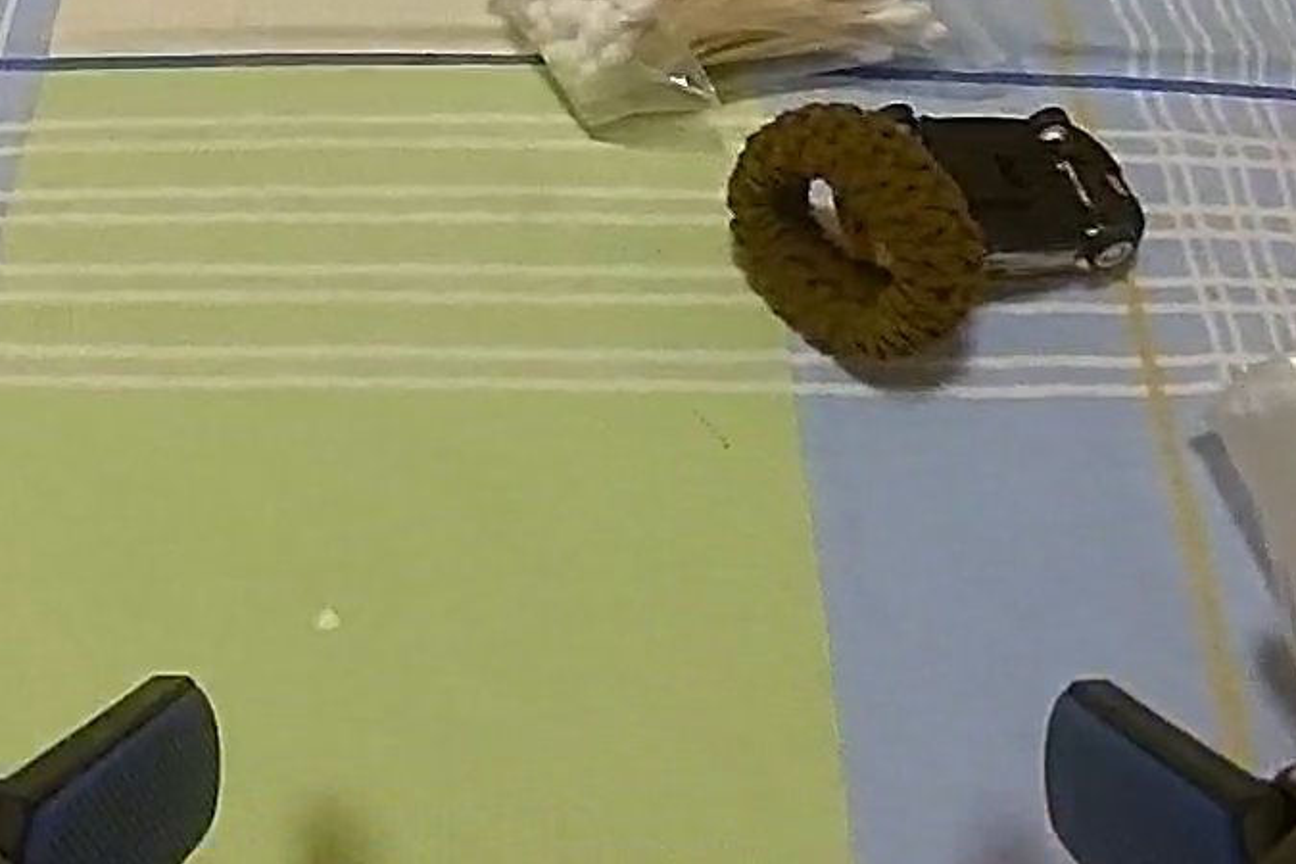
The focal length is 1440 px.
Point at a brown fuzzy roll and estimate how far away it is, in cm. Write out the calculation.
Pixel: (893, 294)
Edges: (765, 123), (939, 345)
Size in the image = √((939 − 765)² + (345 − 123)²) = 282 px
Actual size ≈ 4.8 cm
Distance = focal length × actual size / size in the image = 1440 × 4.8 / 282 = 24.5 cm
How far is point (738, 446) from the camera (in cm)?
24.7
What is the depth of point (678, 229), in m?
0.269
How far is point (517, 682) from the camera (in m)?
0.223
